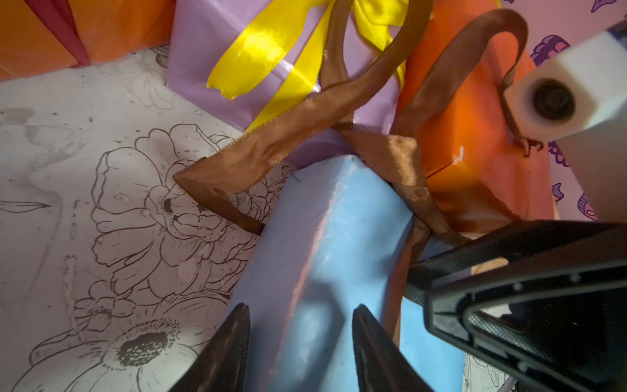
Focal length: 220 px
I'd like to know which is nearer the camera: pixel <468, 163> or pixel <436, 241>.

Pixel <468, 163> is nearer the lens.

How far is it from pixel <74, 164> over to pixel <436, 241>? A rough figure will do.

Looks like 22 cm.

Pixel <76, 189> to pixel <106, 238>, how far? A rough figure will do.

Somewhere around 3 cm.

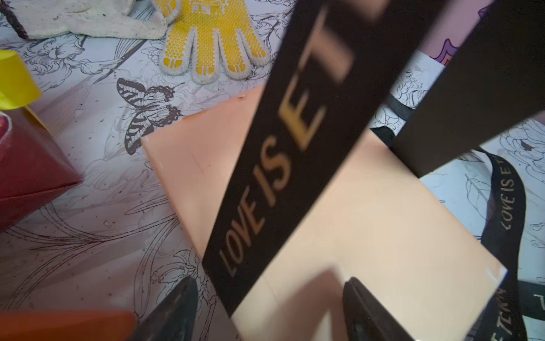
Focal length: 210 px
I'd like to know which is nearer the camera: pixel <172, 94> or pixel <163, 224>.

Pixel <163, 224> is nearer the lens.

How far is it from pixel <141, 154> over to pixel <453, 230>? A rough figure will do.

Looks like 23 cm.

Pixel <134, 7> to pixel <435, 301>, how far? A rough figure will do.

Somewhere around 39 cm.

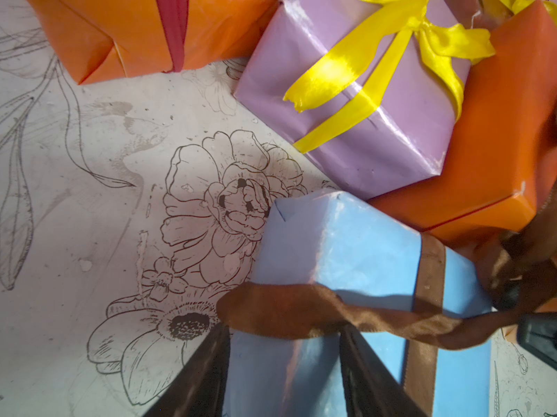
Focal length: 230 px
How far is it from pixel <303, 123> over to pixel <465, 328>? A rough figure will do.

Looks like 15 cm.

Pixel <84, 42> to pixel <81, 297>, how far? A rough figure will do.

Somewhere around 12 cm.

